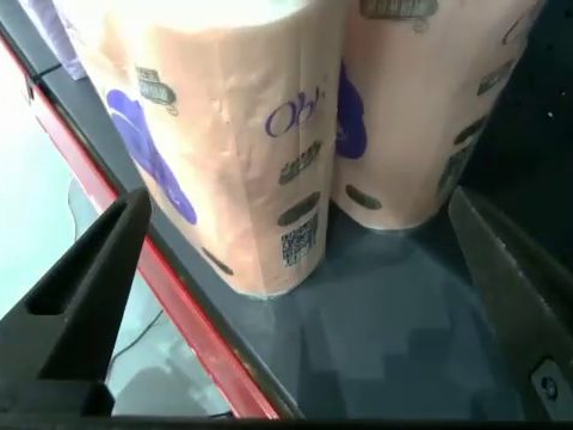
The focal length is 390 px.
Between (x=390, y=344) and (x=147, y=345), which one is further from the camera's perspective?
(x=147, y=345)

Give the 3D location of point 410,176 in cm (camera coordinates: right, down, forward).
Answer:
(7.2, -2.3, 23.2)

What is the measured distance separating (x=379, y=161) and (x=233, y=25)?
0.468ft

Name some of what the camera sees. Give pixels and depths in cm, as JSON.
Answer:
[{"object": "pack", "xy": [245, 131], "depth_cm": 14.1}]

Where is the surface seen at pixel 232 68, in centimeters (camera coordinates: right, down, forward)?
(-1.7, -4.5, 11.8)

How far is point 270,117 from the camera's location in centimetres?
13.8

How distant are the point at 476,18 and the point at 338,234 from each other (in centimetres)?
16.7

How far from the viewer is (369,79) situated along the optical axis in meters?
0.19

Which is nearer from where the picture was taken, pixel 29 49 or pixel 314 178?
pixel 314 178

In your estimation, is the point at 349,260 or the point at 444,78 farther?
the point at 349,260

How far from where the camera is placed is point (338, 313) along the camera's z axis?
0.857ft

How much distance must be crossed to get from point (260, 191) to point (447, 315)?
161 millimetres

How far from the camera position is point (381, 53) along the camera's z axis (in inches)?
6.94

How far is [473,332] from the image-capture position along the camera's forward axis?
0.817 ft

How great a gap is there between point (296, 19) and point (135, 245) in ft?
0.27

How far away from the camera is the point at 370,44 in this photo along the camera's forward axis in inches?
6.89

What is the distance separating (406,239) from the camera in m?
0.28

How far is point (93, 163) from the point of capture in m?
0.34
